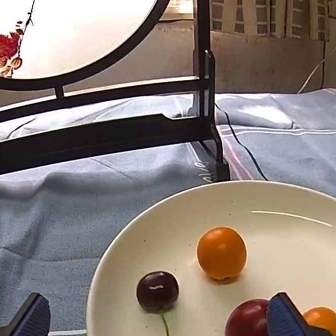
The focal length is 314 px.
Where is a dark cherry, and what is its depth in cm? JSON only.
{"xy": [156, 291], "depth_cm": 21.0}
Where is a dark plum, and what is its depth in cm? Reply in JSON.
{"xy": [247, 331], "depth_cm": 16.7}
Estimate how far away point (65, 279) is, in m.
0.258
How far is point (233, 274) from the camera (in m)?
0.228
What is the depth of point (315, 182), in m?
0.346
